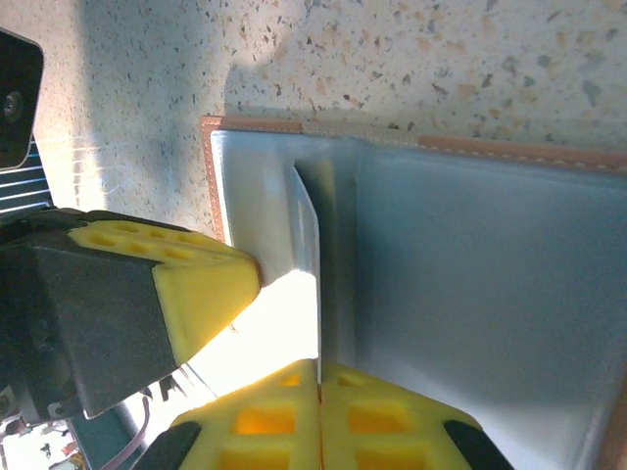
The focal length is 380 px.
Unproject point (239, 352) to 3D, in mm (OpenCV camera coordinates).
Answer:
(-40, 59, 201)

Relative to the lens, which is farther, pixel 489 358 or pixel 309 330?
pixel 309 330

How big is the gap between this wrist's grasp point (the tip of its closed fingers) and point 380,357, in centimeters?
3.1

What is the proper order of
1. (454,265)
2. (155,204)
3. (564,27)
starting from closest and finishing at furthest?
(564,27) < (454,265) < (155,204)

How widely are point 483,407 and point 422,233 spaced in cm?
4.7

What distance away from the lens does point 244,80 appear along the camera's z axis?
0.135m

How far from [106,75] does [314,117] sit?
18.8 centimetres

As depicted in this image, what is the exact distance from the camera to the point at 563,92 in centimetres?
6.8

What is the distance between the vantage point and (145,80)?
19.6 centimetres

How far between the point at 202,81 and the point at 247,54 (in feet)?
0.114

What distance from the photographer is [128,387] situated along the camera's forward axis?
0.122 m

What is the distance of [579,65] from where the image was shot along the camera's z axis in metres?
0.065

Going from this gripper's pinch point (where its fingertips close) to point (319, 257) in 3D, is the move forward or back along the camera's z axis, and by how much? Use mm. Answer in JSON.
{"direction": "forward", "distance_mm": 24}

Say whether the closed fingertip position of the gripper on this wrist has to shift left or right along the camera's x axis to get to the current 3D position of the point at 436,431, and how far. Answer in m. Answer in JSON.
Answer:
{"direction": "right", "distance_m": 0.018}

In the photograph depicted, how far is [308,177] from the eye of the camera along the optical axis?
11.5 centimetres

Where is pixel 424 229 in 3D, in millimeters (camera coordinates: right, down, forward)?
(27, -2, 93)

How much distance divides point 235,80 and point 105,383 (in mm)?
112

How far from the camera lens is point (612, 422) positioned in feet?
0.246

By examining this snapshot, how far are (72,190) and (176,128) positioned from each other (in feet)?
1.008

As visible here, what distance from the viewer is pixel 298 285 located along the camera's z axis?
136 mm

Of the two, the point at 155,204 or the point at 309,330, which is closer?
the point at 309,330

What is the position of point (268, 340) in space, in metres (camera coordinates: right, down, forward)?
(-0.020, 0.045, 0.170)

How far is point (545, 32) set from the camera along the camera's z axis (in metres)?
0.068

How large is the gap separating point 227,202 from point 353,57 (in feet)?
0.268

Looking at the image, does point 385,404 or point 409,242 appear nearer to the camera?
point 385,404

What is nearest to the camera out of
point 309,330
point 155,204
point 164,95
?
point 309,330

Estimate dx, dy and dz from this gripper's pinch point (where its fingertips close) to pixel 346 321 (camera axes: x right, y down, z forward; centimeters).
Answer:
(0.9, -0.8, 2.9)
